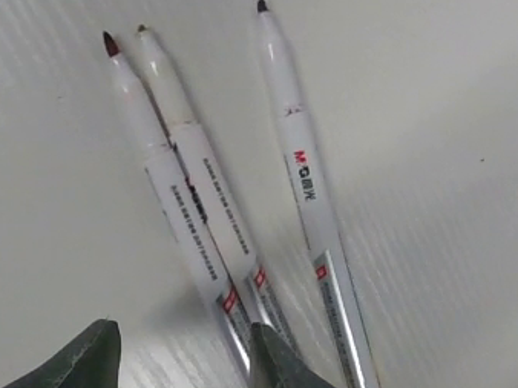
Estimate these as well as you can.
**Question:** From fingertips to the white pen at (293,121), what's the distance, in millimetres? No need to be exact.
**Answer:** 69

